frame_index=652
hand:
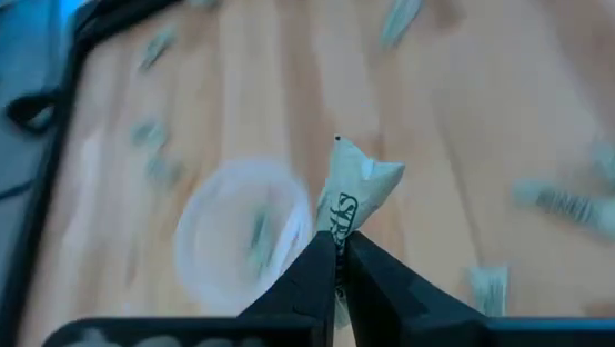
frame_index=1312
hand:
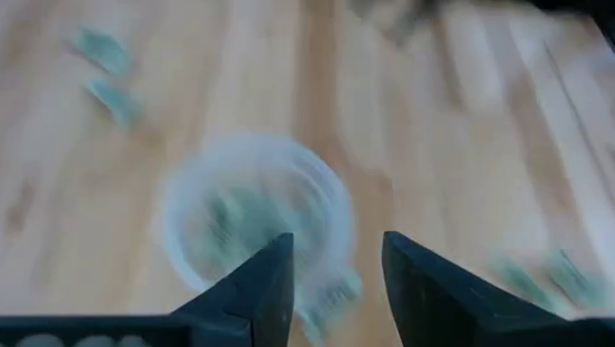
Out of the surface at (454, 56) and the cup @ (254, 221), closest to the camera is the cup @ (254, 221).
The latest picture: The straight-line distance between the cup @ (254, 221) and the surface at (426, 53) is 28 cm.
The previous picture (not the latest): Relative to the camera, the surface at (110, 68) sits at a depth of 50 cm.
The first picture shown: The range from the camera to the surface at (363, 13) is 35 cm.
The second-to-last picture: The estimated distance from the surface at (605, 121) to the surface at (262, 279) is 26 cm.
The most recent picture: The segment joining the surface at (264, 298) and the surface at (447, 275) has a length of 4 cm.
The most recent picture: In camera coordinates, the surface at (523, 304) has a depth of 6 cm.
